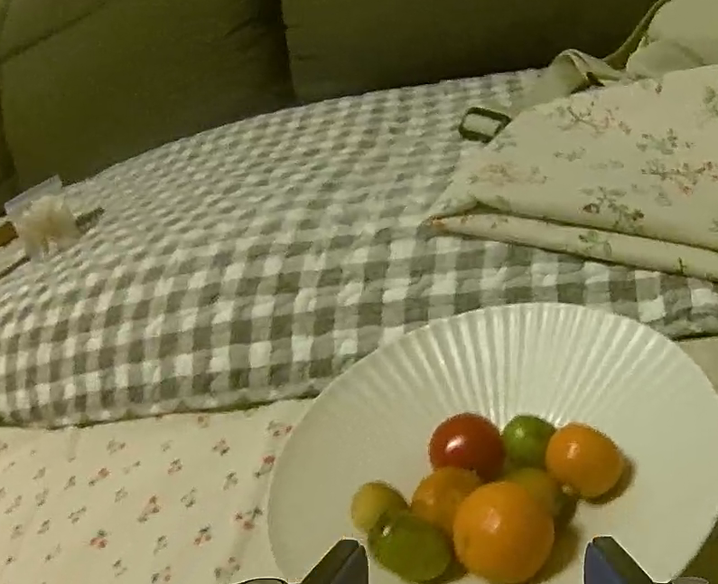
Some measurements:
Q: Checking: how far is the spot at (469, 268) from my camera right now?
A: 40.0 cm.
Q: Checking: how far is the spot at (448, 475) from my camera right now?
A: 28.4 cm.
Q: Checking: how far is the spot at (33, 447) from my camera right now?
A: 50.1 cm.
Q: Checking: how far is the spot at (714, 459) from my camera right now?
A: 23.6 cm.
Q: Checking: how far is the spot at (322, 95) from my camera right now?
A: 87.8 cm.
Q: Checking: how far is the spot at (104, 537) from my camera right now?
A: 38.3 cm.
